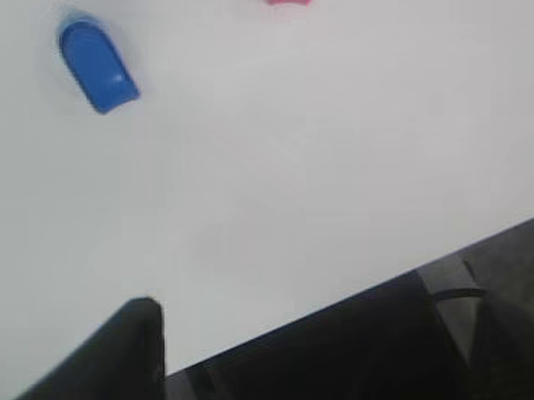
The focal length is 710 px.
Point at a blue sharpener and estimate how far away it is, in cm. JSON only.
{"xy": [90, 54], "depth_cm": 26.5}
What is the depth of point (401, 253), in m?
0.36
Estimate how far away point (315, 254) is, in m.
0.35
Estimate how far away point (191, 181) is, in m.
0.32
